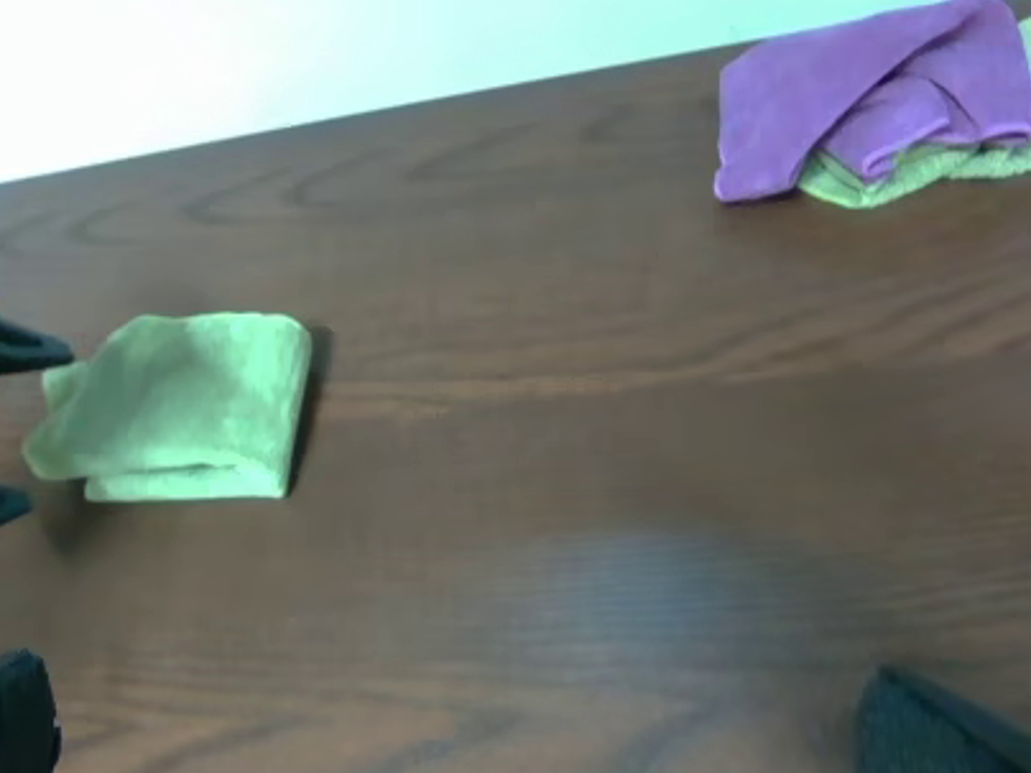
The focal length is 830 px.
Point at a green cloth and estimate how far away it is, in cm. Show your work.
Location: (167, 427)
Opposite edges: (51, 411), (301, 404)
Apparent size = √((301 − 51)² + (411 − 404)²) = 250 px
Real size ≈ 15.2 cm
Depth = focal length × real size ÷ apparent size = 830 × 15.2 ÷ 250 = 50.5 cm
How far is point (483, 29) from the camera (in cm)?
67.2
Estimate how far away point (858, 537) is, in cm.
38.3
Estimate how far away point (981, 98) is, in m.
0.472
